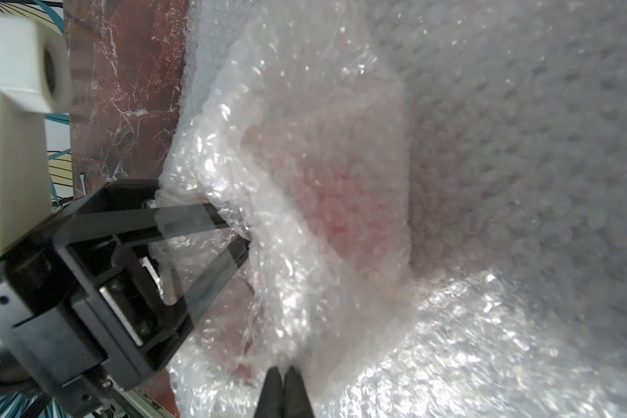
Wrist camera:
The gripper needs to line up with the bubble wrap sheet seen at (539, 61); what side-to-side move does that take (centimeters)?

Close to 10.1 centimetres to the right.

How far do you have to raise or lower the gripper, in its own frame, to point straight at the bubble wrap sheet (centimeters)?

Estimate: 8.7 centimetres up.

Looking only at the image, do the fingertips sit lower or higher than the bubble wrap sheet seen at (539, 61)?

In the image, the fingertips appear lower than the bubble wrap sheet seen at (539, 61).

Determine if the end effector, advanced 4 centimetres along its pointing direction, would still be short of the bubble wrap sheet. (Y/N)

Y

